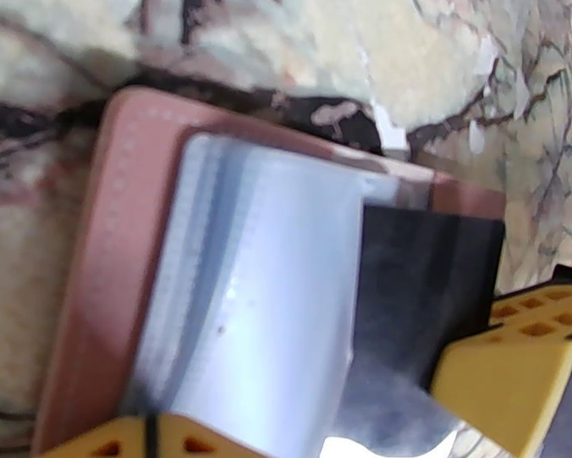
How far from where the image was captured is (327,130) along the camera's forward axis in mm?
125

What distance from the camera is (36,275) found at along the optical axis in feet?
0.263

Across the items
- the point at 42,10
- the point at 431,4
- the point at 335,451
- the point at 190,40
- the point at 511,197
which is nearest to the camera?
the point at 42,10

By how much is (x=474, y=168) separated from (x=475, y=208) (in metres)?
0.028

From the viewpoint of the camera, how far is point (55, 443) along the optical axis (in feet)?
0.269

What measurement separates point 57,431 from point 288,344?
0.044 m

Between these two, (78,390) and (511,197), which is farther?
(511,197)

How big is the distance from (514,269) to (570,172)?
0.365 feet

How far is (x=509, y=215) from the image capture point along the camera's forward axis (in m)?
0.229

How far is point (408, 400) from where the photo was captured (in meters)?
0.143

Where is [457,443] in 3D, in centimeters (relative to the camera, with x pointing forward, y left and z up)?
(24.5, -8.7, -10.2)

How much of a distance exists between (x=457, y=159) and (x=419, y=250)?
0.201 ft

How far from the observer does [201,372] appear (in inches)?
3.64

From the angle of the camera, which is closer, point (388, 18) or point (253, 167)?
point (253, 167)

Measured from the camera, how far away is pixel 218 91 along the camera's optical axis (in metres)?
0.100

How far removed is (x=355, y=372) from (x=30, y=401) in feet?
0.235

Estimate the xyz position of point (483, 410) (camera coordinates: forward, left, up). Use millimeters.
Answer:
(137, -55, -49)

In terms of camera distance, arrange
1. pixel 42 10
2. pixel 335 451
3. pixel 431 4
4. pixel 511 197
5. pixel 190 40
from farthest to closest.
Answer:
pixel 511 197 → pixel 431 4 → pixel 335 451 → pixel 190 40 → pixel 42 10

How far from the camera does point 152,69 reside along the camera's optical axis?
89 millimetres

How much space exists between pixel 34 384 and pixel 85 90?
4.8 centimetres

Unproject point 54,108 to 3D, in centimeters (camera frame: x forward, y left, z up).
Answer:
(7.7, 3.4, 1.8)

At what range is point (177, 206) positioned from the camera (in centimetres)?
8.3
